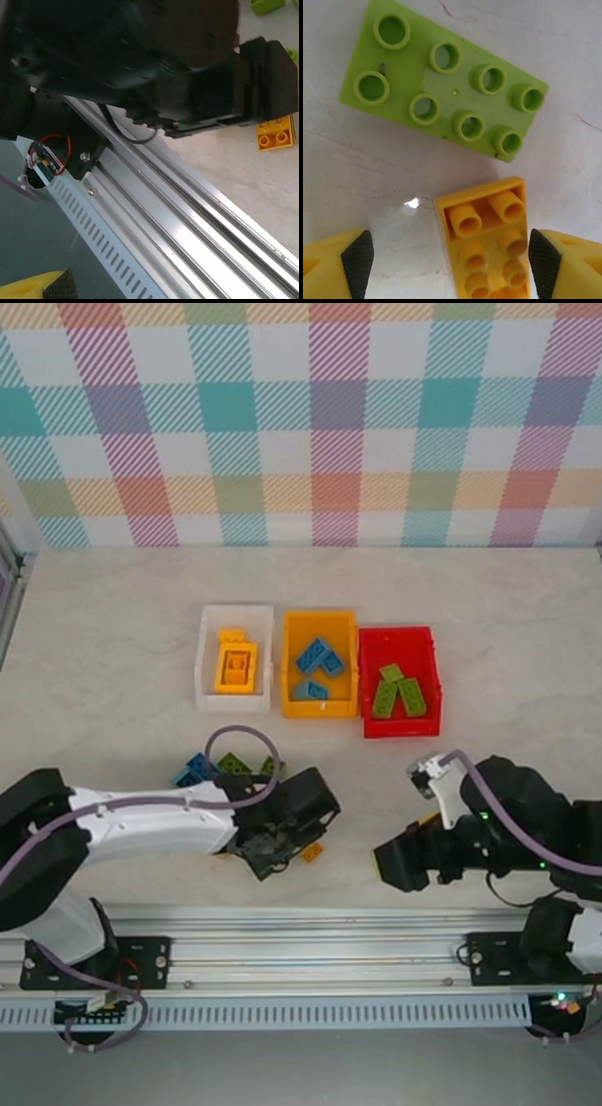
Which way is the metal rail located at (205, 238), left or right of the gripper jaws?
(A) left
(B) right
B
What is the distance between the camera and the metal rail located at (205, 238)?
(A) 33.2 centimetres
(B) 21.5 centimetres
A
